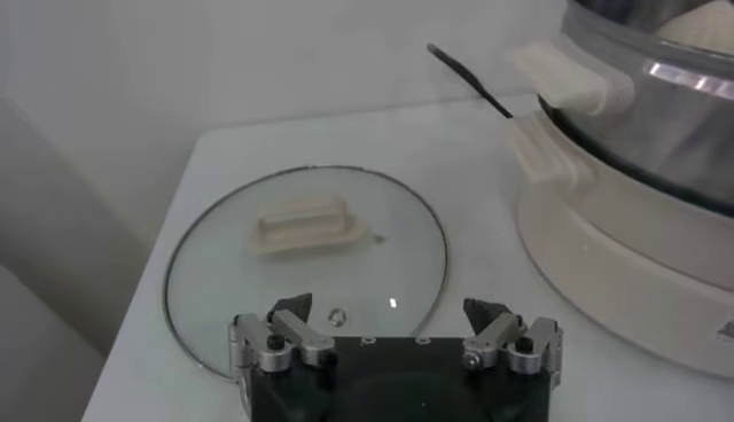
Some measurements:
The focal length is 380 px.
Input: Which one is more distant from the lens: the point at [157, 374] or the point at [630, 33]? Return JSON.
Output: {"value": "point at [157, 374]"}
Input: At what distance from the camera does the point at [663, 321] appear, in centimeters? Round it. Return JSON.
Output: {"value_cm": 27}
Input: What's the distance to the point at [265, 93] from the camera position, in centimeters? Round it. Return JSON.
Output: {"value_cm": 56}
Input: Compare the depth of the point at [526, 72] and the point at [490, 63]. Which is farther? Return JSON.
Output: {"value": "point at [490, 63]"}
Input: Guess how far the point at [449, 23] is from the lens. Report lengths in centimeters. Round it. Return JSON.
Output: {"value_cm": 53}
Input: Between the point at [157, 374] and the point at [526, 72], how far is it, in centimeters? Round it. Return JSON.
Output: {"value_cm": 36}
